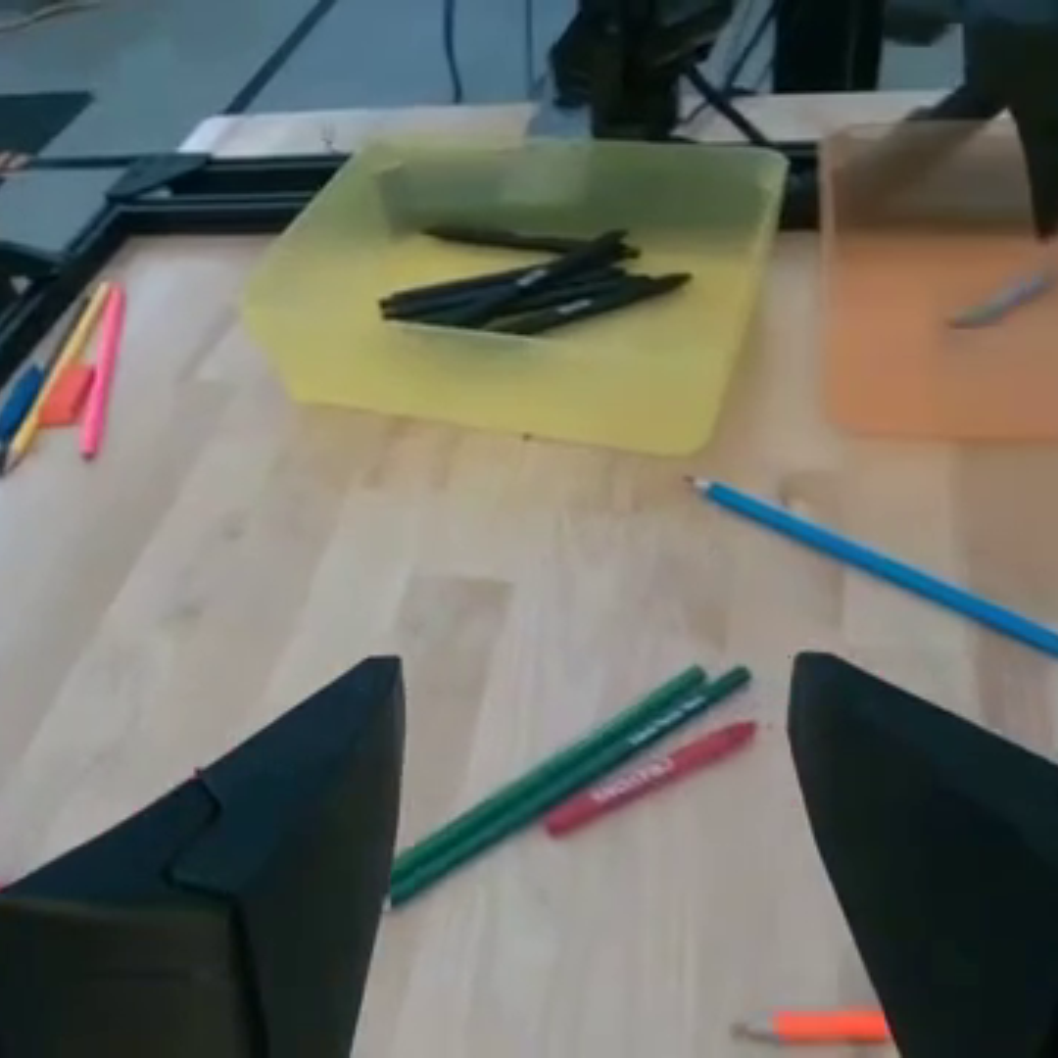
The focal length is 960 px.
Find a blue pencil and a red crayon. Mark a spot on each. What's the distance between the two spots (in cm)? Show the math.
Blue pencil: pixel (1015, 627), depth ~ 36.8 cm
Red crayon: pixel (727, 739), depth ~ 35.2 cm
Difference in the image plane ~ 12.2 cm
Depth difference = 36.8 - 35.2 = 1.6 cm
Straight-line distance = sqrt(difference in the image plane**2 + depth difference**2) = sqrt(12.2**2 + 1.6**2) = 12.3 cm
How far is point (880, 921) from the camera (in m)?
0.09
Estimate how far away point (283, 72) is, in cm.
310.7
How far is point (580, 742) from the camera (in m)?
0.36
